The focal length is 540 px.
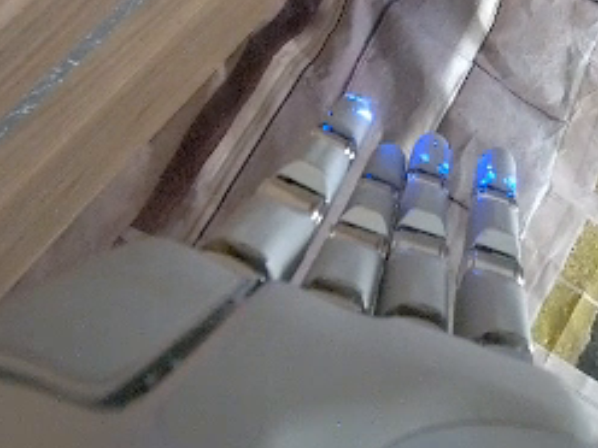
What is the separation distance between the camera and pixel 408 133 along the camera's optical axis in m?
0.61

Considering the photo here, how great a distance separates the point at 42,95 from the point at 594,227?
1.735 feet

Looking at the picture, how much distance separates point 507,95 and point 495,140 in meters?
0.08

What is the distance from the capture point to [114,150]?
54.2 cm

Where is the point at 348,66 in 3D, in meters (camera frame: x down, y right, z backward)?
(-0.165, 0.058, -0.615)

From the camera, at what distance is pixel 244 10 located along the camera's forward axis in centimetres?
53.6

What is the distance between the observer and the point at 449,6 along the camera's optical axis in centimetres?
63.3

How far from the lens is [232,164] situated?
0.59m

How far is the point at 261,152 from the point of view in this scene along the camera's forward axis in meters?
0.59

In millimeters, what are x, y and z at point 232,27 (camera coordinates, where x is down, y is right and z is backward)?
(-174, -56, -548)

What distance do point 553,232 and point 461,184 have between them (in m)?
0.12

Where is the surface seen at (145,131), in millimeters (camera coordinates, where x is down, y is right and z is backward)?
(-82, -132, -569)

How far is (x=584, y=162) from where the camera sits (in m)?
0.60

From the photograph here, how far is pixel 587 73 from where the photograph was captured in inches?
25.29

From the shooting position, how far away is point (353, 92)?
0.61 meters
